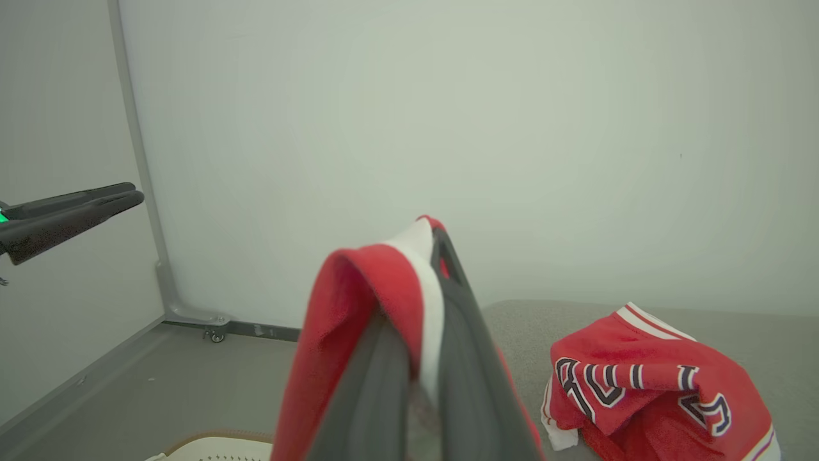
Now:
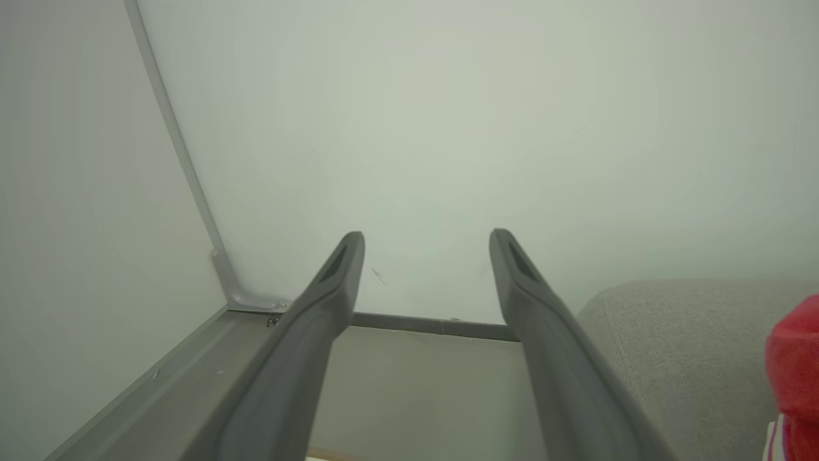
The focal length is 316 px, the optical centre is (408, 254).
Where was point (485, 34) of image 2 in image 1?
[413, 115]
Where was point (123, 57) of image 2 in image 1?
[101, 80]
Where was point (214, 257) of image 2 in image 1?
[157, 268]
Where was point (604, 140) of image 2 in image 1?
[495, 201]
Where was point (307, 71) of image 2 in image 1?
[271, 118]
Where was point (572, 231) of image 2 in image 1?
[474, 267]
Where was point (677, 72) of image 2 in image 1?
[542, 159]
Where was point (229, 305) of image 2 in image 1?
[166, 315]
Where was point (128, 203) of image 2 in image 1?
hidden
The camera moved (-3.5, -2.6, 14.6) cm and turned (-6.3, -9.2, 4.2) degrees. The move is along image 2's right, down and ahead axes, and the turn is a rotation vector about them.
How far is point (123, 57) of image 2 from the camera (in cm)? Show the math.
Same point in image 1: (101, 80)
Lens distortion: too large to triangulate
Estimated depth ≈ 70.2 cm
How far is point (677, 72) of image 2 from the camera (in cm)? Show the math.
Same point in image 1: (542, 159)
Lens distortion: too large to triangulate
Estimated depth ≈ 47.5 cm
